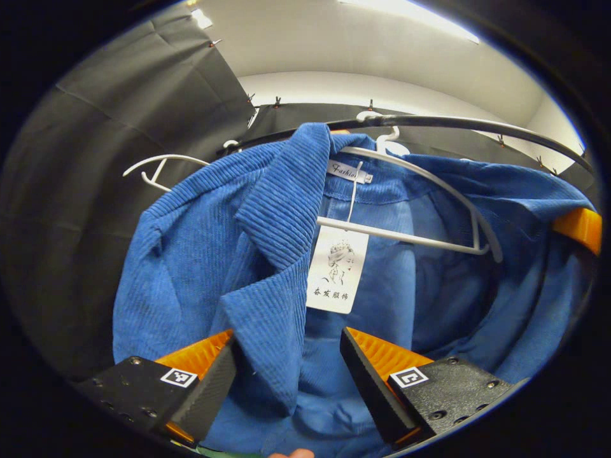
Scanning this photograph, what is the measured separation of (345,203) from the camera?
19.6 cm

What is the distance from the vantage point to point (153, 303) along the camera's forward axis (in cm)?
13.0

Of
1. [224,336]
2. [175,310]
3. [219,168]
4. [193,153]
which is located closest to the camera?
[224,336]

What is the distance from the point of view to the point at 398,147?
0.748m

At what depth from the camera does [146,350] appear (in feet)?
0.357

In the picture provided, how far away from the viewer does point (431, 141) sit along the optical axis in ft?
2.381

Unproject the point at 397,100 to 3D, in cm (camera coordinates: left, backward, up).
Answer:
(-54.0, -85.8, 83.5)

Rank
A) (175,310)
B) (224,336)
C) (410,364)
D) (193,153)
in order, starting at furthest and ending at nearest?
(193,153) → (175,310) → (224,336) → (410,364)

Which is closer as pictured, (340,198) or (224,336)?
(224,336)

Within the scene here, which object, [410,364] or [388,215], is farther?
[388,215]

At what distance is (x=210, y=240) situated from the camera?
0.577 ft

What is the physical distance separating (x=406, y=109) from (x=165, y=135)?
4.000 ft

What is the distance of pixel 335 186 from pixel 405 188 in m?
0.080

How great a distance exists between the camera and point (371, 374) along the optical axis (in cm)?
7.4

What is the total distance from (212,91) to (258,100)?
45.3 cm

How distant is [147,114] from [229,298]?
0.714m

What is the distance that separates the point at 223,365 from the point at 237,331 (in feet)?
0.089

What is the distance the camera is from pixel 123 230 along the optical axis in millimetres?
450

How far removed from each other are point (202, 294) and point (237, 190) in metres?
0.117

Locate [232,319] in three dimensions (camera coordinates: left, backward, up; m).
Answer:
(0.040, -0.098, -0.058)

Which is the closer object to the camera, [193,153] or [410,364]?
[410,364]

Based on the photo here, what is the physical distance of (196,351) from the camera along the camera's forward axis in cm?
8.9

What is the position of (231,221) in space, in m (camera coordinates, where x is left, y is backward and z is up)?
(0.069, -0.181, 0.008)
